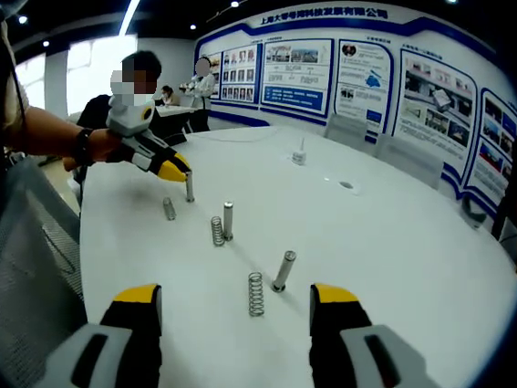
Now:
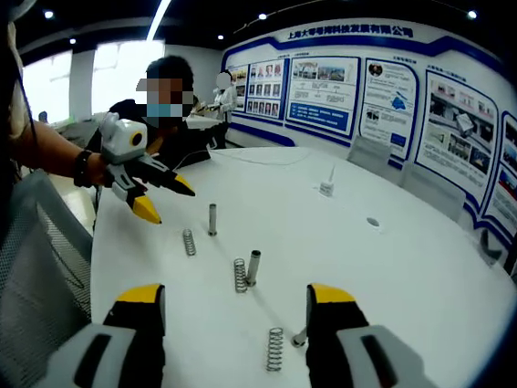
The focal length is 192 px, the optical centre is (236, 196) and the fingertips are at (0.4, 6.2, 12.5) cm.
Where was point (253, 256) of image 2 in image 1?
[226, 208]
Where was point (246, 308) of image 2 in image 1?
[225, 259]
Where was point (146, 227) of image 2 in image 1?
[128, 200]
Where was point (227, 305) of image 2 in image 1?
[207, 260]
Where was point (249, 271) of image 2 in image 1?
[225, 225]
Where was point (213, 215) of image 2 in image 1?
[190, 185]
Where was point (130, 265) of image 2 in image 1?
[116, 234]
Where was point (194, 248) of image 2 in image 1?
[174, 213]
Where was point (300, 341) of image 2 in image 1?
[280, 286]
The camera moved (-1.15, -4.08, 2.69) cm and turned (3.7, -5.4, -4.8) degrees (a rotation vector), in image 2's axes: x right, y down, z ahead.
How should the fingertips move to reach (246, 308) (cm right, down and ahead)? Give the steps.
In image 1: (225, 259)
Lens distortion: too large to triangulate
Depth: about 20.7 cm
Right of the camera: about 1.2 cm
Down from the camera: about 13.6 cm
Offset = (right, down, depth) - fingertips = (1.2, 13.6, 20.7) - (0.4, 6.2, 12.5) = (0.8, 7.4, 8.2) cm
Between the fingers? no
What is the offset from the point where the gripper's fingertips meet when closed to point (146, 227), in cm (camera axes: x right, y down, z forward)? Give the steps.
In image 1: (128, 200)
Lens distortion: too large to triangulate
Depth: about 32.6 cm
Right of the camera: about -16.8 cm
Down from the camera: about 5.8 cm
Offset = (right, down, depth) - fingertips = (-16.8, 5.8, 32.6) - (0.4, 6.2, 12.5) = (-17.2, -0.4, 20.1) cm
Between the fingers? no
